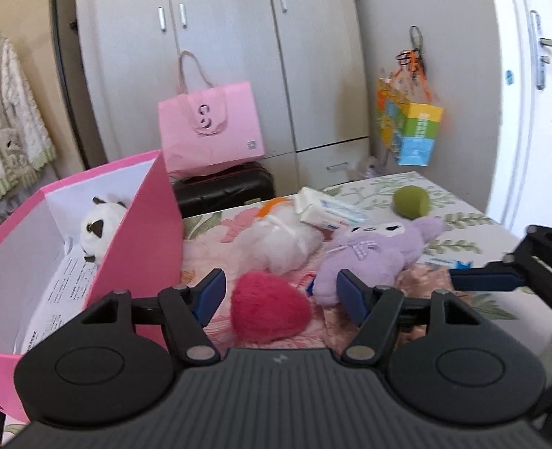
[INFO] depth reading for the spot at pixel (259, 75): 854 mm.
[INFO] the spot at pixel (157, 178) vs the spot at pixel (315, 318) depth delta: 53 mm.
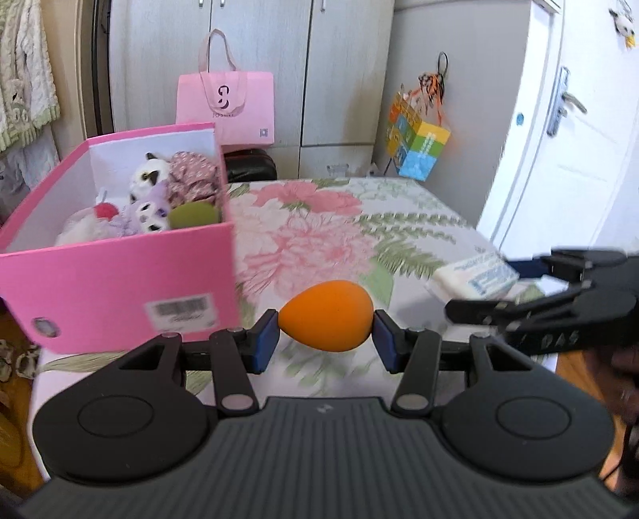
[INFO] depth reading for the spot at pixel (326, 427): 53 mm.
[INFO] the spot at pixel (255, 252) vs the spot at pixel (104, 285) depth delta: 173 mm.
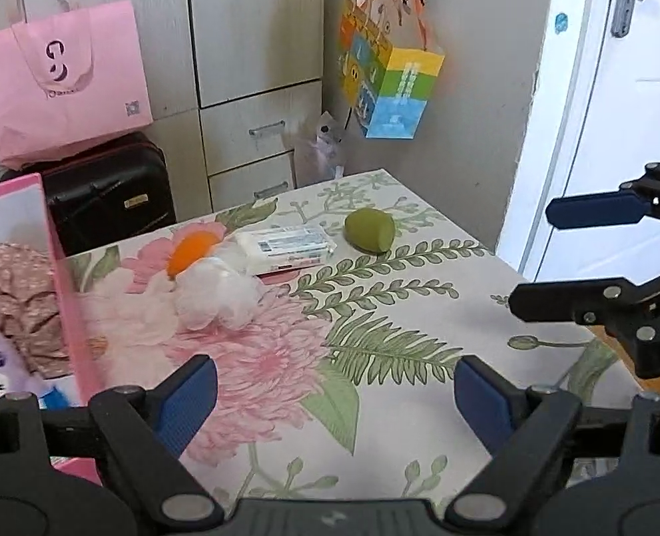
[INFO] depth reading for the spot at pixel (645, 450): 66 mm.
